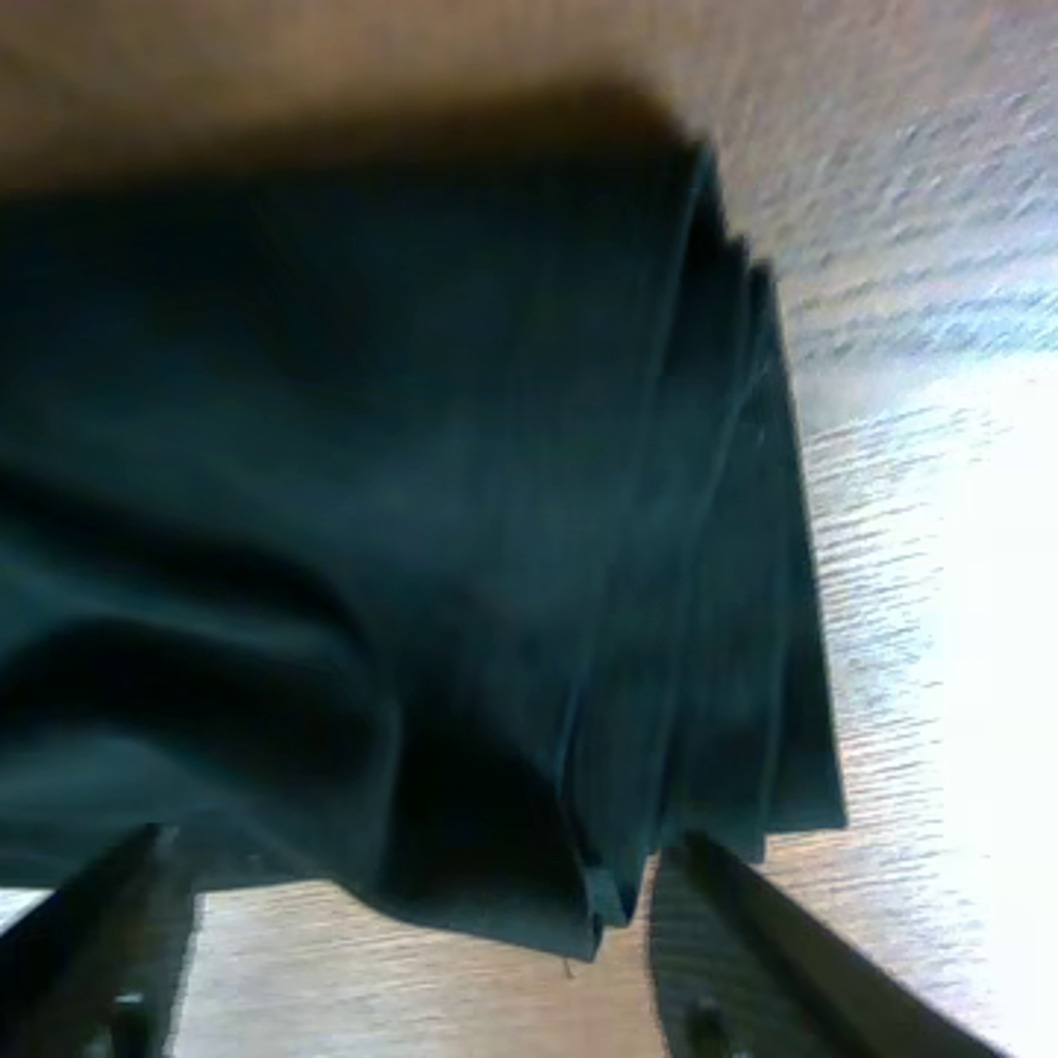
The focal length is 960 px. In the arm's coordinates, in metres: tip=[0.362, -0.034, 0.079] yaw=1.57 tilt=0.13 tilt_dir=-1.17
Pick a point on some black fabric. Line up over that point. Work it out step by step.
Black fabric: pixel (227, 509)
Going straight down, the gripper lands at: (469, 554)
Error right in the image: about -0.040 m
Error up in the image: about 0.005 m
Image right, in the arm's axes = (cos(yaw), sin(yaw)) = (cos(1.57), sin(1.57)) = (0.001, 1.000)
Image up, in the arm's axes = (-sin(yaw), cos(yaw)) = (-1.000, 0.001)
Move = error right * image right + error up * image up = -0.040 * (0.001, 1.000) + 0.005 * (-1.000, 0.001) = (-0.005, -0.040) m
New position = tip + move = (0.362, -0.034) + (-0.005, -0.040) = (0.357, -0.074) m
Distance to move = sqrt((-0.005)^2 + (-0.040)^2) = 0.040 m
Lined up before moving (within 0.02 m)? 0.040 >= 0.02, so no
